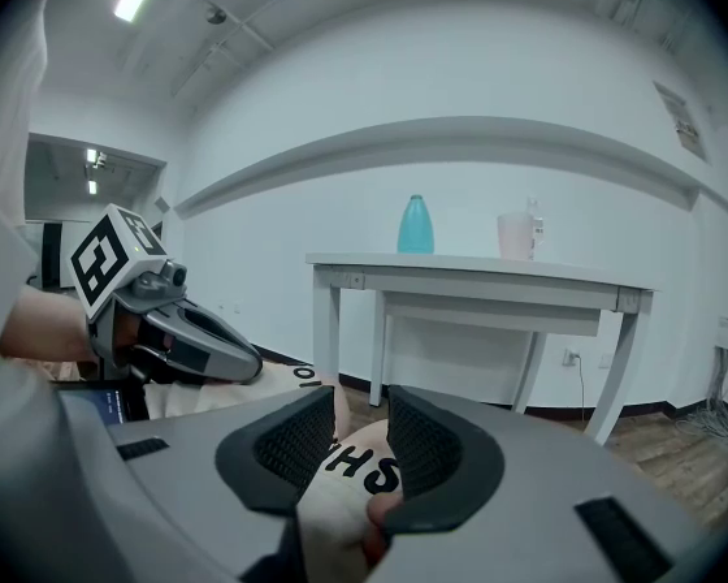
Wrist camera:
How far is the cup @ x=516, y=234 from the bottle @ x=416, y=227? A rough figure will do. 21 cm.
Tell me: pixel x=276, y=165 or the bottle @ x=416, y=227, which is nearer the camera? The bottle @ x=416, y=227.
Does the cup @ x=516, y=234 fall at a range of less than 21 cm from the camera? No.
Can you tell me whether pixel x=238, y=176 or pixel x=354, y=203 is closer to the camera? Pixel x=354, y=203.
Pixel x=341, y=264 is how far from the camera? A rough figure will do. 43 cm.
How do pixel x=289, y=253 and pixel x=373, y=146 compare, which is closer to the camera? Pixel x=373, y=146.
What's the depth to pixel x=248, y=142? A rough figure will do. 121 cm.
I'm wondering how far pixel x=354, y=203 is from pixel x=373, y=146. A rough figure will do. 37 cm.
